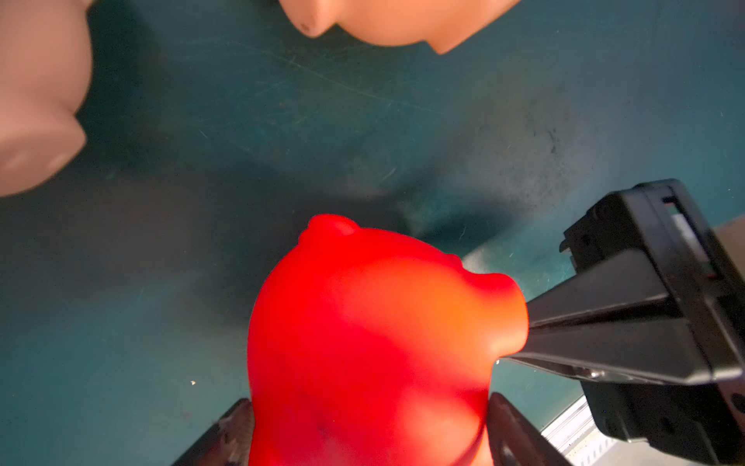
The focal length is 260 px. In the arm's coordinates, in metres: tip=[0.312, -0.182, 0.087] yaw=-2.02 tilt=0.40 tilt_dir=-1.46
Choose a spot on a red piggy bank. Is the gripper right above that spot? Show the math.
Red piggy bank: pixel (381, 332)
Going straight down, the gripper lands at: (368, 389)
Offset right in the picture ≈ 0.002 m
Offset up in the picture ≈ 0.026 m
Picture right, in the arm's axes = (cos(yaw), sin(yaw)) = (cos(-2.02), sin(-2.02)) = (-0.434, -0.901)
Picture up, in the arm's axes = (-sin(yaw), cos(yaw)) = (0.901, -0.434)
Move = offset right * picture right + offset up * picture up = 0.002 * (-0.434, -0.901) + 0.026 * (0.901, -0.434) = (0.023, -0.013) m
Target = tip + move = (0.312, -0.182) + (0.023, -0.013) = (0.335, -0.195) m
Length of the move = sqrt(0.023^2 + (-0.013)^2) = 0.026 m
Lined up (within 0.02 m)? 0.026 >= 0.02, so no
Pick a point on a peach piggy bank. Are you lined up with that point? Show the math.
Peach piggy bank: pixel (381, 21)
Going straight down, the gripper lands at: (368, 389)
Offset right in the picture ≈ 0.014 m
Offset up in the picture ≈ 0.119 m
Picture right, in the arm's axes = (cos(yaw), sin(yaw)) = (cos(-2.02), sin(-2.02)) = (-0.434, -0.901)
Picture up, in the arm's axes = (-sin(yaw), cos(yaw)) = (0.901, -0.434)
Move = offset right * picture right + offset up * picture up = 0.014 * (-0.434, -0.901) + 0.119 * (0.901, -0.434) = (0.101, -0.064) m
Target = tip + move = (0.312, -0.182) + (0.101, -0.064) = (0.413, -0.246) m
Length of the move = sqrt(0.101^2 + (-0.064)^2) = 0.120 m
Lined up (within 0.02 m)? 0.120 >= 0.02, so no
